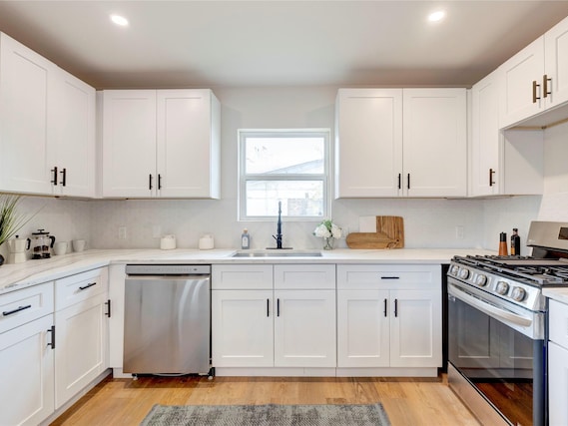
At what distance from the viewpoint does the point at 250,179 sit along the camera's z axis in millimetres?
3095

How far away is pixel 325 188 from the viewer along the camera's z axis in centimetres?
306

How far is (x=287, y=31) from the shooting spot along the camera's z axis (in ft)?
6.85

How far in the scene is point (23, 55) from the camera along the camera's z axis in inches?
78.5

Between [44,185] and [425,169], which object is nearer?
[44,185]

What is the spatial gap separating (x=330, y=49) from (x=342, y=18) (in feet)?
1.13

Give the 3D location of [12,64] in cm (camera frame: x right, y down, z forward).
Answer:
(-163, -90, 192)

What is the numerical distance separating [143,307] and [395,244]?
2.21m

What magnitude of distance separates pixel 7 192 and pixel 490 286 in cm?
286

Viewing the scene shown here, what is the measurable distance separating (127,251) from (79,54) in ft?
5.37

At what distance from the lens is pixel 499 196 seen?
94.2 inches

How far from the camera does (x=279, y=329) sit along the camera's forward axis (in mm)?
2304

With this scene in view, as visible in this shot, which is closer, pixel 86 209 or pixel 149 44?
pixel 149 44

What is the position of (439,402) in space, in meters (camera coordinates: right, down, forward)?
(1.03, 1.25, 1.99)

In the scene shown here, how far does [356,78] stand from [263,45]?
0.97m

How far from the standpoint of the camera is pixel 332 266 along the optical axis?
7.49 feet

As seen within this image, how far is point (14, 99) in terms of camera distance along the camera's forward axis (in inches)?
76.4

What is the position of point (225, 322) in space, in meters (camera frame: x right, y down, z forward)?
(-0.44, 0.82, 2.32)

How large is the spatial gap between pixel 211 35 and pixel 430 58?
1.70 meters

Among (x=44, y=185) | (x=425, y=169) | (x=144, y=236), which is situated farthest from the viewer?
(x=144, y=236)

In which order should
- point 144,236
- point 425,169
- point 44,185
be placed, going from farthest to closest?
point 144,236
point 425,169
point 44,185

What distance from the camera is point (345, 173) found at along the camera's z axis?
2612 millimetres

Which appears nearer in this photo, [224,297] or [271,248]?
[224,297]
